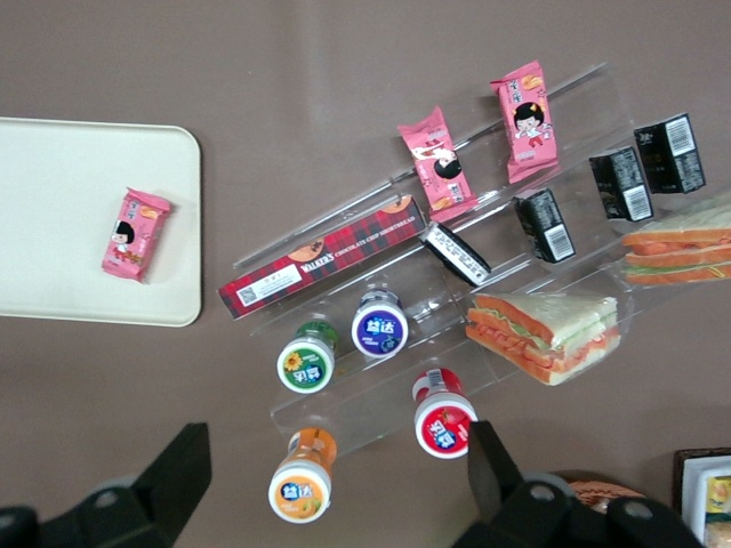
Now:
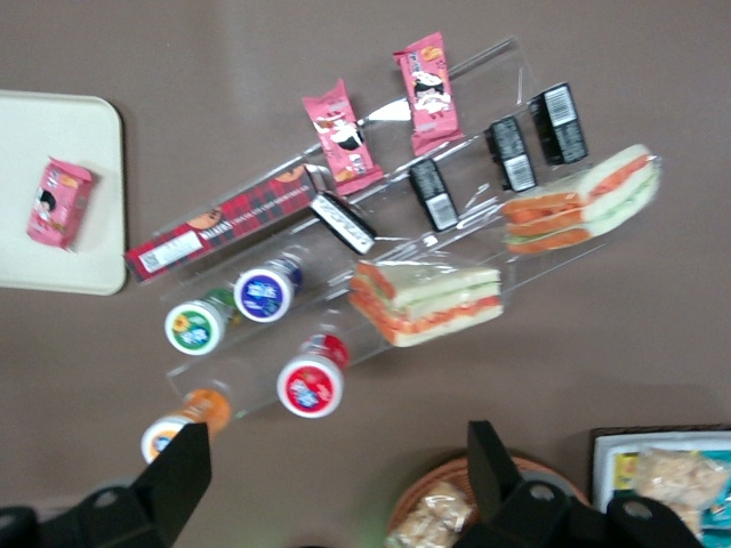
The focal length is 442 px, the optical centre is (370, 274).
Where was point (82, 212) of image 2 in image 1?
[157, 243]
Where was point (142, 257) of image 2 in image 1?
[239, 292]
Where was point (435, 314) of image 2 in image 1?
[579, 350]
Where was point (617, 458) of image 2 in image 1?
[709, 481]
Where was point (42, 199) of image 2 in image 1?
[119, 231]
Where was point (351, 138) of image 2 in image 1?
[449, 167]
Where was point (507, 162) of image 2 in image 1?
[626, 192]
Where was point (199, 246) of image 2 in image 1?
[299, 279]
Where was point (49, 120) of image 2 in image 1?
[125, 150]
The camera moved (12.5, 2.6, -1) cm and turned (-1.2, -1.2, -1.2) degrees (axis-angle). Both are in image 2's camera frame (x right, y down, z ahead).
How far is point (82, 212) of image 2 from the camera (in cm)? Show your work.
In image 1: (157, 243)
Lens distortion: small
With the camera's turn undone = (157, 243) rotated by (1.2, 1.2, 1.2) degrees = (169, 230)
Parallax in x = 169 - 82 = 87 px
Pixels from centre = 169 - 370 = -201 px
Depth = (focal length * move right - pixels from centre * move ahead) / parallax = (442 * 12.5 - (-201) * (-1)) / 87 = (5525 - 201) / 87 = 5324 / 87 = 61.2 cm
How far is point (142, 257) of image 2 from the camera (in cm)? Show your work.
In image 1: (239, 292)
Lens distortion: small
With the camera's turn undone = (239, 292) rotated by (1.2, 1.2, 1.2) degrees = (249, 280)
Parallax in x = 249 - 142 = 107 px
Pixels from centre = 249 - 370 = -121 px
Depth = (focal length * move right - pixels from centre * move ahead) / parallax = (442 * 12.5 - (-121) * (-1)) / 107 = (5525 - 121) / 107 = 5404 / 107 = 50.5 cm
